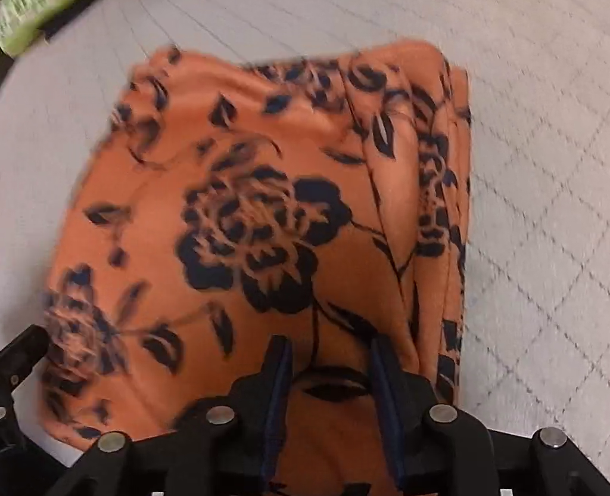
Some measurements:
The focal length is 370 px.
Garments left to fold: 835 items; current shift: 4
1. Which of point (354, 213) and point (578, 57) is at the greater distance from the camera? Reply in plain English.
Of point (354, 213) and point (578, 57), the more remote from the camera is point (578, 57).
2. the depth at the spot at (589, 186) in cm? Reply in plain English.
From the look of it, the spot at (589, 186) is 15.8 centimeters from the camera.
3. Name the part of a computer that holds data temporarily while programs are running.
RAM (random-access memory)
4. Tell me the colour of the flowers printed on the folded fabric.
The printed flowers are a dark navy or black.
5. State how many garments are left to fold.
835 items
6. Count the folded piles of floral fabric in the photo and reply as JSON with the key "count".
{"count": 1}
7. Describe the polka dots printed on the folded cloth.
The folded cloth has no polka dots; it is printed with flowers and leaves.
